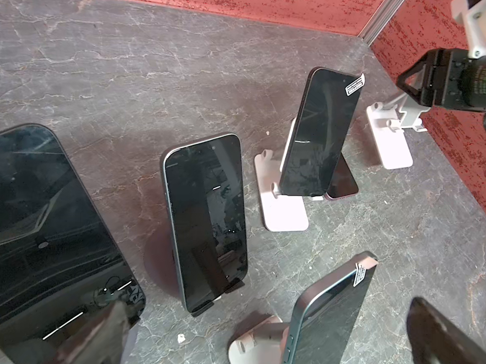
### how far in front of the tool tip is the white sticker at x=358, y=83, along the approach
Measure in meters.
Approx. 0.258m

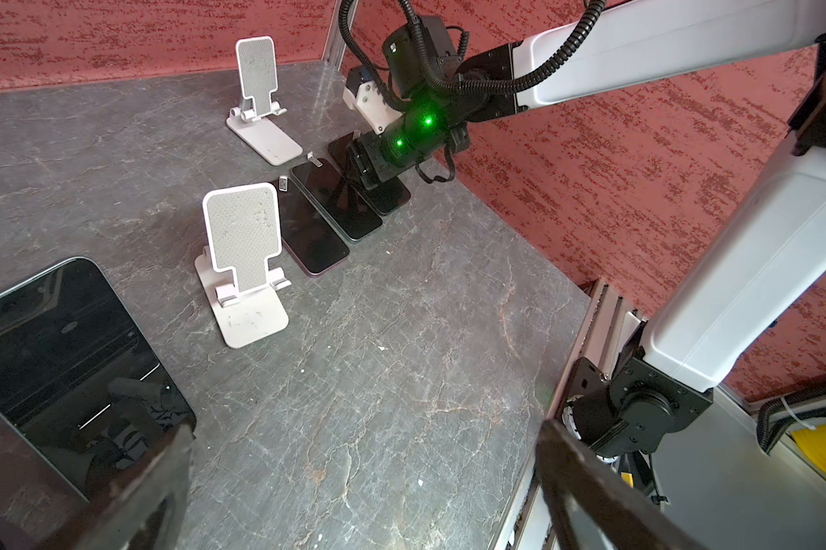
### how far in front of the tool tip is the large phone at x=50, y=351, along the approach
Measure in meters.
Approx. 0.081m

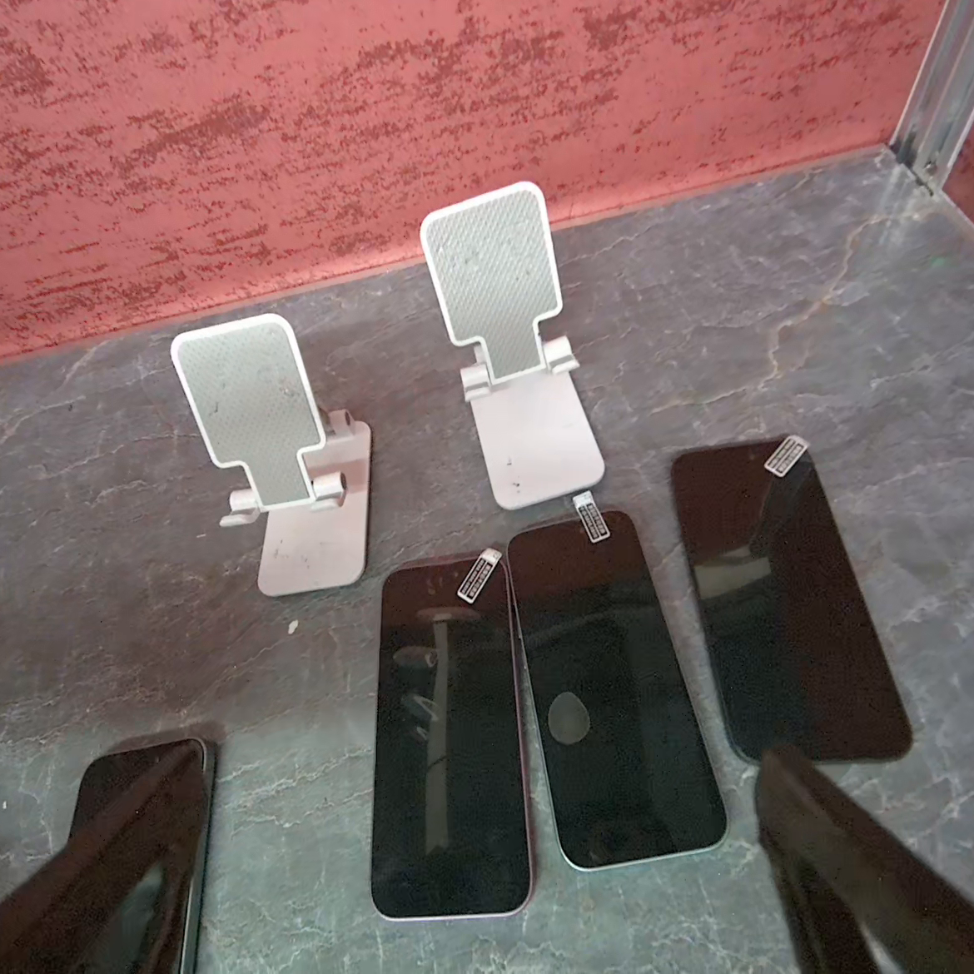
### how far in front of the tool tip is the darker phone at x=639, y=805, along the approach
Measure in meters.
Approx. 0.090m

